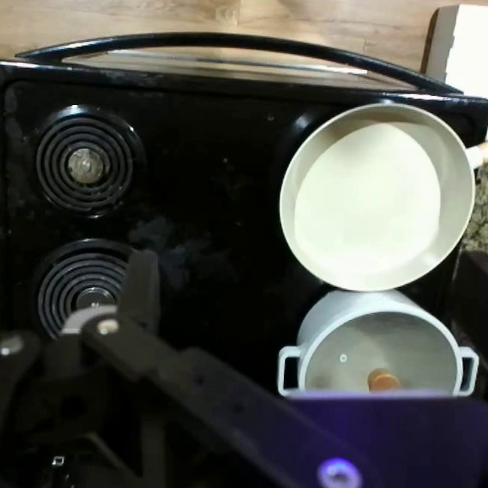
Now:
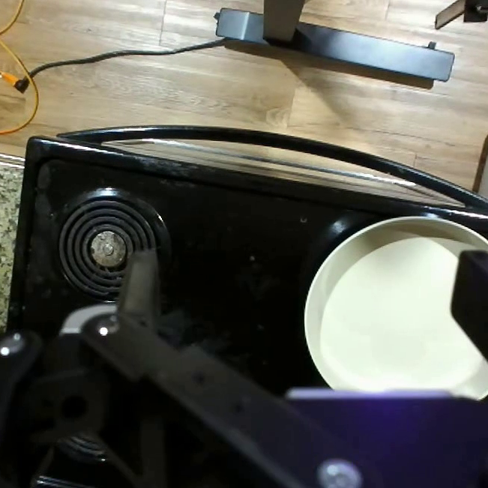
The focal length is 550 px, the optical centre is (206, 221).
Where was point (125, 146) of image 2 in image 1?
[85, 61]
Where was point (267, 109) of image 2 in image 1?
[215, 6]
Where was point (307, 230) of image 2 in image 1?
[274, 127]
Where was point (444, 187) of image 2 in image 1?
[397, 72]
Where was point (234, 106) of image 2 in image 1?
[181, 7]
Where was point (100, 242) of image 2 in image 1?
[77, 160]
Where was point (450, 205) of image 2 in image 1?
[404, 89]
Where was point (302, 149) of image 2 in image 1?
[256, 46]
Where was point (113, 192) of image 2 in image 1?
[83, 109]
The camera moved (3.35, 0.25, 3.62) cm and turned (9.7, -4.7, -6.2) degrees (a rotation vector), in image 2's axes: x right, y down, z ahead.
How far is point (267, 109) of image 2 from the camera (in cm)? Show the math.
Match in image 1: (215, 6)
Lens distortion: small
With the camera's turn undone = (215, 6) rotated by (-9.7, 4.7, 6.2) degrees = (276, 111)
Parallax in x = 276 - 267 = 9 px, too small to triangulate
Estimated depth ≈ 163.6 cm
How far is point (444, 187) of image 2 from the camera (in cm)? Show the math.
Match in image 1: (397, 72)
Lens distortion: small
With the camera's turn undone = (397, 72) rotated by (-9.7, 4.7, 6.2) degrees = (453, 189)
Parallax in x = 453 - 444 = 9 px, too small to triangulate
Estimated depth ≈ 85.1 cm
